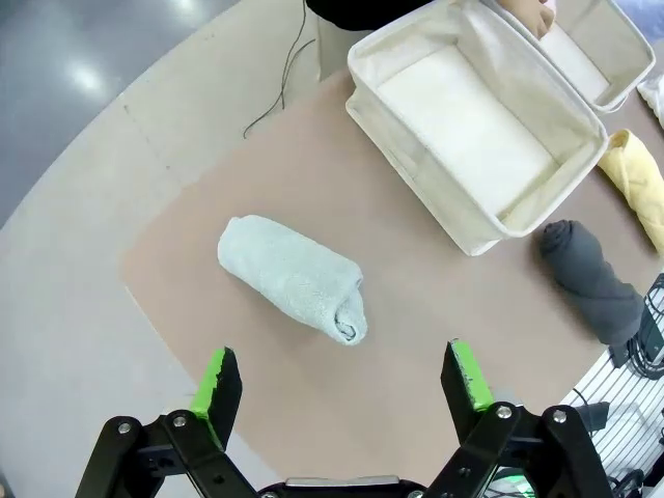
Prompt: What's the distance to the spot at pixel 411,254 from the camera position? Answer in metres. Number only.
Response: 0.505

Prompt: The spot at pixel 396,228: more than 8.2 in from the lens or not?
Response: Yes

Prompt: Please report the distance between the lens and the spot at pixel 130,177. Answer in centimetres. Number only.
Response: 139.7

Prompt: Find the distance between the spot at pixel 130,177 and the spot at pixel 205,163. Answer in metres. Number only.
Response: 0.346

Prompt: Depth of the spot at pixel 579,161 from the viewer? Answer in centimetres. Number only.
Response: 41.7

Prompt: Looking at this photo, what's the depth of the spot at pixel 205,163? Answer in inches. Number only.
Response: 55.4

